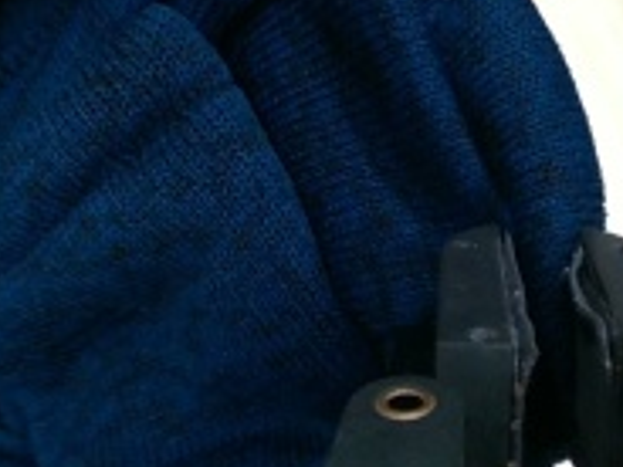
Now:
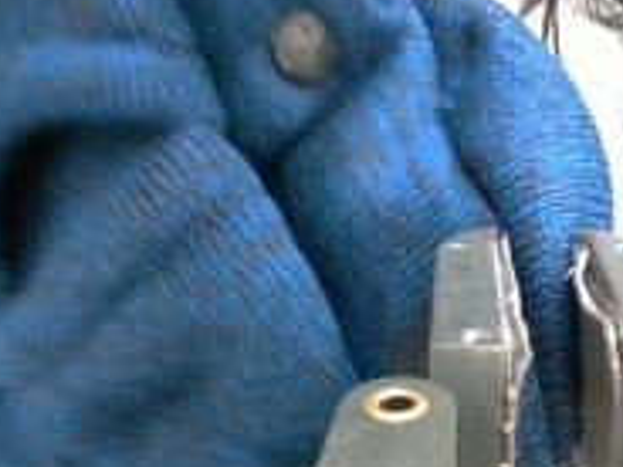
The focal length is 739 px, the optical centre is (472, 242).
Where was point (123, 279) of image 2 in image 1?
moved
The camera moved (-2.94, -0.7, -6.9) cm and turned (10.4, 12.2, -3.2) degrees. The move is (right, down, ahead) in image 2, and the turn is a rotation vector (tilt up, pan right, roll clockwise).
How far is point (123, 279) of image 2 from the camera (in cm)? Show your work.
In image 1: it moved, so can't triangulate
Estimated depth ≈ 9.5 cm
